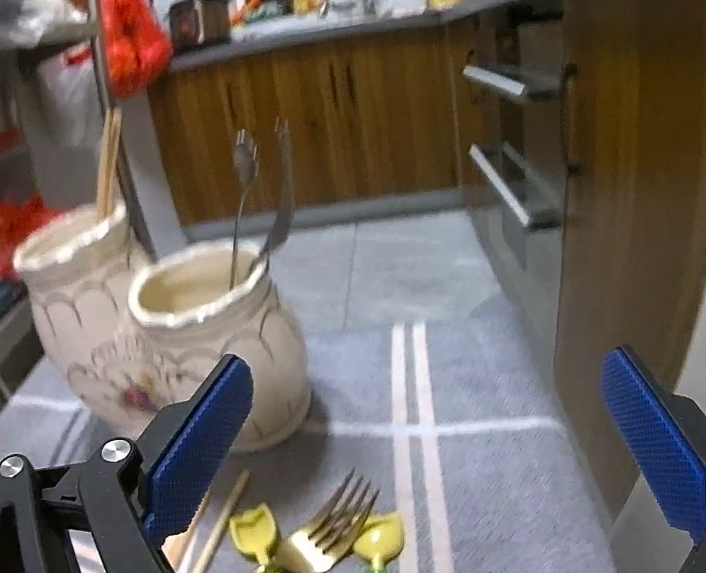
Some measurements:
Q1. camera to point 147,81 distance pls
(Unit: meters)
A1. About 1.303 meters.

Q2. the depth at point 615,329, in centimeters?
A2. About 44.3 centimeters.

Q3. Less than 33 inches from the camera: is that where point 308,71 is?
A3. Nope.

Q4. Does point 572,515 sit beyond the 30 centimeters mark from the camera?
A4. Nope.

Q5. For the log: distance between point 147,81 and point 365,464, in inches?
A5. About 60.6 inches.

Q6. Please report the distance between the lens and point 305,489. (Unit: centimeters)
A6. About 20.9 centimeters.

